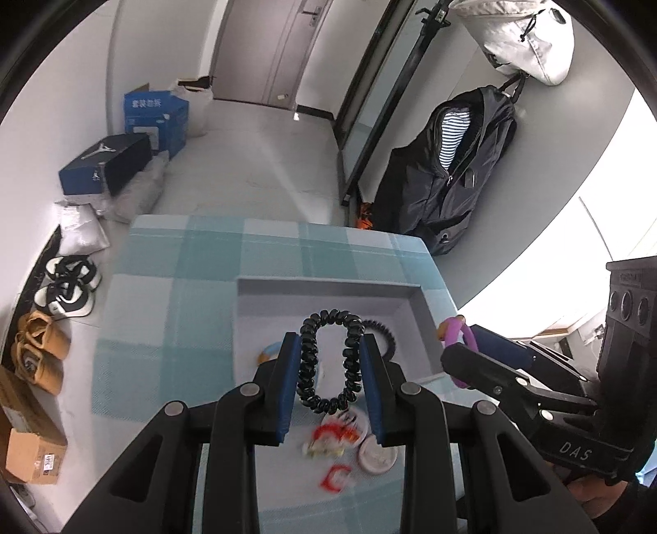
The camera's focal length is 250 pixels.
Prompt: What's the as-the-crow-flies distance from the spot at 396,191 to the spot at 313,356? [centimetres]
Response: approximately 49.8 centimetres

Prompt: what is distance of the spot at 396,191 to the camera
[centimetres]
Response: approximately 52.9 centimetres

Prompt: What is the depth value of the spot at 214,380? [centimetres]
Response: approximately 19.0 centimetres

